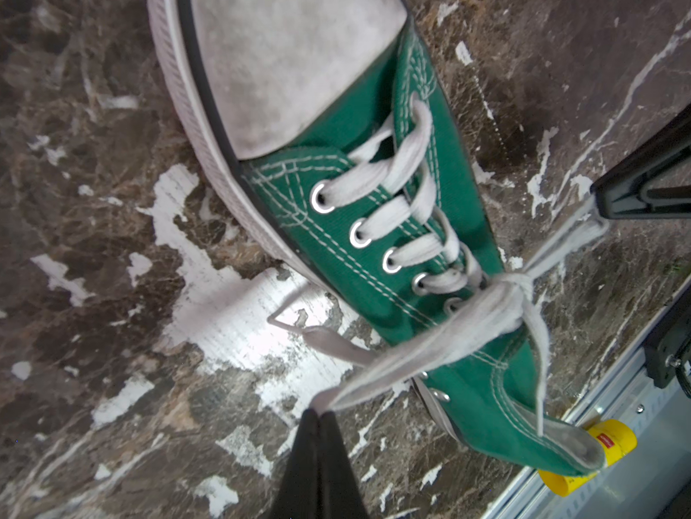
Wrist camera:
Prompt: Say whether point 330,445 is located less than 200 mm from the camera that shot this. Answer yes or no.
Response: Yes

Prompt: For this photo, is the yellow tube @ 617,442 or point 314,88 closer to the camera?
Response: Point 314,88

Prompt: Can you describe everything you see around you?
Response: A canvas lace-up shoe lies on a dark, marbled surface with pale patches, and its laces are being pulled by dark gripper tips. Near the lower right there is a metal rail with a yellow cylindrical object beside it.

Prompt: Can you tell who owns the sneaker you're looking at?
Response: No, the photo can't show that.

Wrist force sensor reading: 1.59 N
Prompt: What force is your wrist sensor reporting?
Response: 1.59 N

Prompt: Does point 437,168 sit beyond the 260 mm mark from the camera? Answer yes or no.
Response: No

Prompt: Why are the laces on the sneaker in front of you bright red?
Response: The laces aren't red; they are white.

